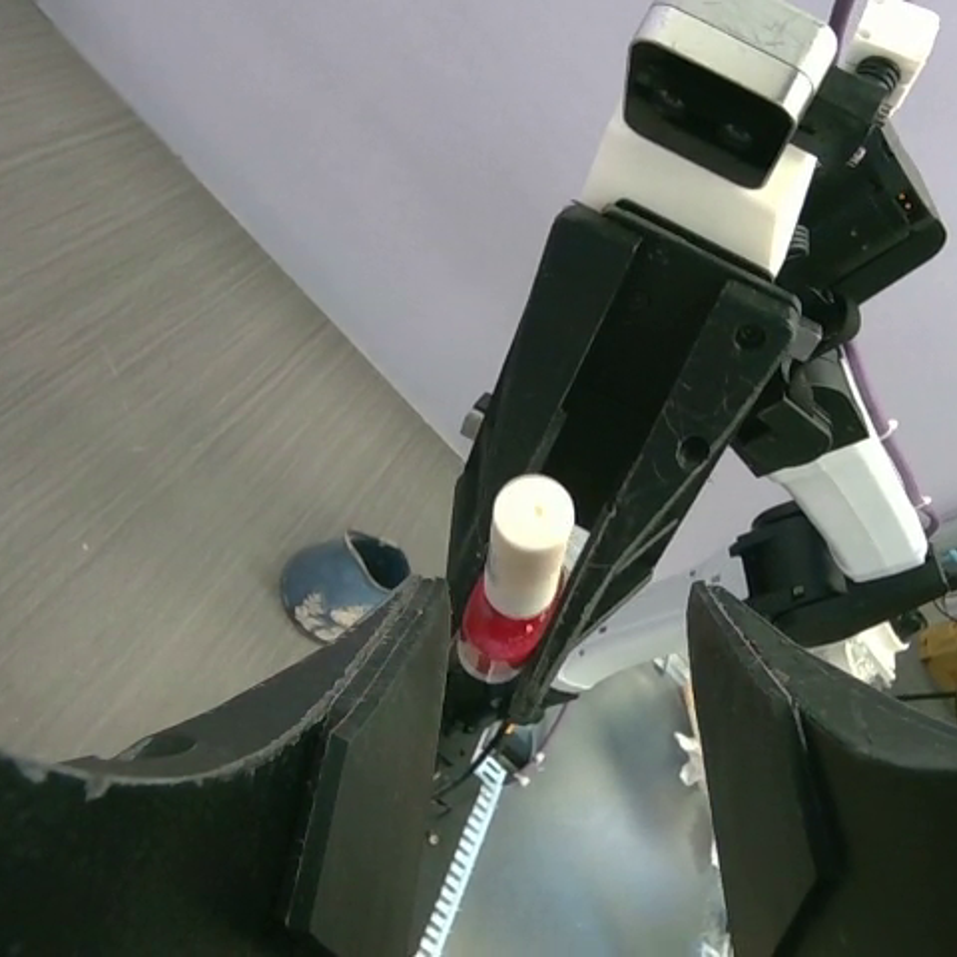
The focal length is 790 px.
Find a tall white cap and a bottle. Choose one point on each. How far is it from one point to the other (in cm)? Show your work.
Tall white cap: at (531, 529), depth ≈ 15.1 cm
Bottle: at (509, 609), depth ≈ 17.7 cm
Gap in the image plane ≈ 2.1 cm
Depth gap = 17.7 − 15.1 = 2.6 cm
Distance = √(gap in the image plane² + depth gap²) = √(2.1² + 2.6²) = 3.3 cm
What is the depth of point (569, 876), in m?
0.780
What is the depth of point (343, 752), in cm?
7.4
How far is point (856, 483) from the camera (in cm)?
41.6
